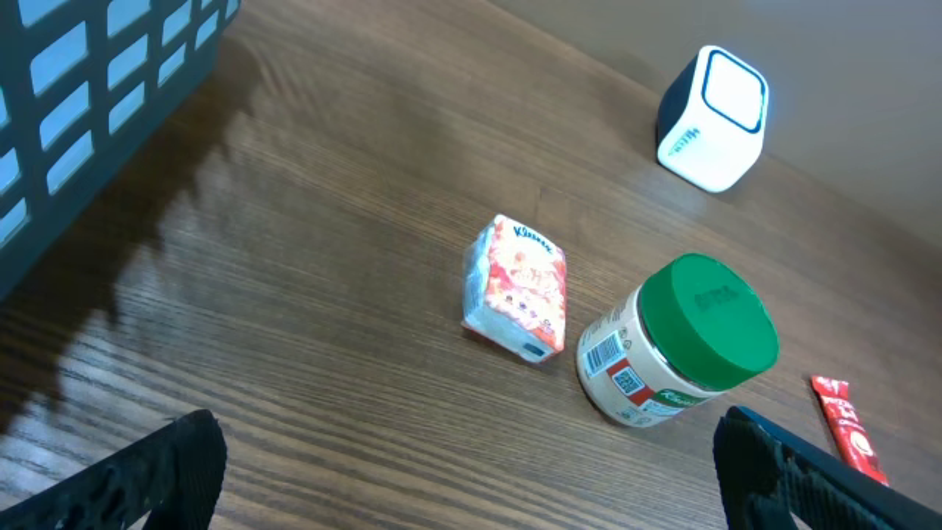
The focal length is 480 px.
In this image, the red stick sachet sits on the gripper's right.
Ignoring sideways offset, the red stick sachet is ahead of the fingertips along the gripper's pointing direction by 9in.
